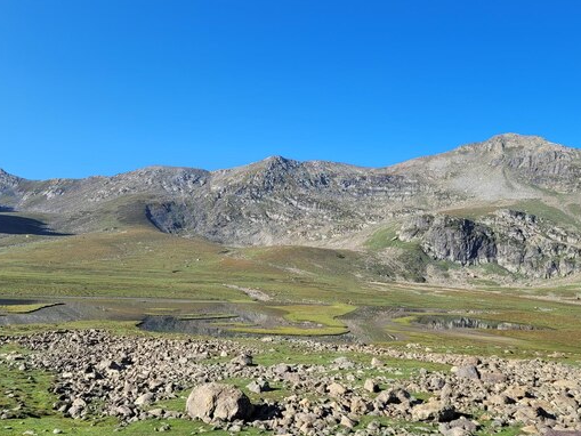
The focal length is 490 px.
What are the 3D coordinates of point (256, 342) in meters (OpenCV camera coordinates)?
(-4.70, 17.23, 67.52)

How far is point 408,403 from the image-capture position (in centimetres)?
3125

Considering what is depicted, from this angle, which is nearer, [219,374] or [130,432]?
[130,432]

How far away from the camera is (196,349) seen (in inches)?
2159

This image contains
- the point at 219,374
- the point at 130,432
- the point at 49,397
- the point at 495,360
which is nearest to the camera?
the point at 130,432

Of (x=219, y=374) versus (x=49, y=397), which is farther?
(x=219, y=374)

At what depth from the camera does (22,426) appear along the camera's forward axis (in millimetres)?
25494

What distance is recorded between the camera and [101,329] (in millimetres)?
76675

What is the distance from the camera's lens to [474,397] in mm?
33773

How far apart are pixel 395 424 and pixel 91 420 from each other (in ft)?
56.0

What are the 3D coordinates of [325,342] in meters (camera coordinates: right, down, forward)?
(5.55, 19.66, 76.97)

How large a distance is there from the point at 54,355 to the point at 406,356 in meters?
40.3

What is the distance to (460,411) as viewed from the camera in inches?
1215

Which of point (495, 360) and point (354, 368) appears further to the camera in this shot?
point (495, 360)

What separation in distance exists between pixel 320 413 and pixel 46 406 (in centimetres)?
1681

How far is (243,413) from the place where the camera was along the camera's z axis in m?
27.4

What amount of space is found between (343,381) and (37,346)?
36193 mm

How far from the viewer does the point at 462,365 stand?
154 feet

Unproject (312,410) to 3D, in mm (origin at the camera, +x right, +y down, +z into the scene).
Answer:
(1285, 11407, 29139)

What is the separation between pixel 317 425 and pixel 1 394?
21.2 metres

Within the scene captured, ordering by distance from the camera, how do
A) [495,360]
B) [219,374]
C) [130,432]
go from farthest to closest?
[495,360]
[219,374]
[130,432]

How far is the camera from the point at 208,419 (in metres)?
27.3

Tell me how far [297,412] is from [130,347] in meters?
33.8
